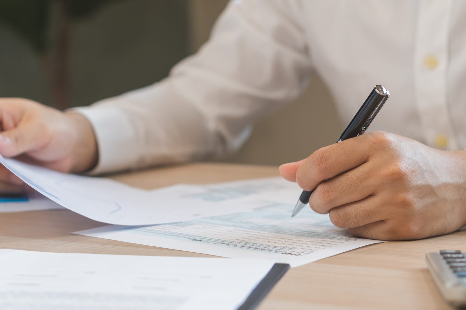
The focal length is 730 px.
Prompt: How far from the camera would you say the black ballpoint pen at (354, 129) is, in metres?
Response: Somewhere near 0.610 metres.

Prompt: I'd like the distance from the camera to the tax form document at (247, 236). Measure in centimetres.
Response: Roughly 60.3 centimetres from the viewpoint.

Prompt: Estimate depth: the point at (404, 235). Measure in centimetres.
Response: Roughly 58.2 centimetres.

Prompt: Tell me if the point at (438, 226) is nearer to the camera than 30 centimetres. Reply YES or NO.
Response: NO

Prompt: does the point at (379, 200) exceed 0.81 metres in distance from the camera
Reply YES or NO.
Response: NO

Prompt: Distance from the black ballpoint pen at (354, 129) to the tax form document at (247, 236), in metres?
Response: Roughly 0.126 metres.

